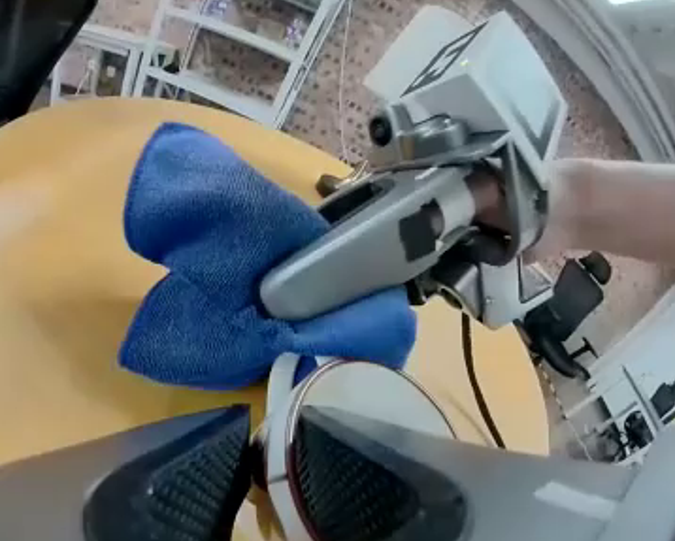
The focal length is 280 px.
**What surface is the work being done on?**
The work is being done on a rounded yellow tabletop.

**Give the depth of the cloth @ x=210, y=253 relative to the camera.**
Somewhere near 11.4 centimeters.

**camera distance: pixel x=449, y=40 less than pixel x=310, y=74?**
Yes

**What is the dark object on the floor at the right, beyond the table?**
It is a black office chair.

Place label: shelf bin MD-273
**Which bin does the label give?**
Bin MD-273

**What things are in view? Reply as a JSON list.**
["blue cloth", "grey hand-held gripper", "black-padded gripper fingers", "round white object with a shiny rim", "yellow table", "person's arm", "black office chair", "white metal shelving", "black cable"]

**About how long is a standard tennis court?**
A standard tennis court is about 23.8 metres (78 feet) long.

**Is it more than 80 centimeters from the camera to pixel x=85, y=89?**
Yes

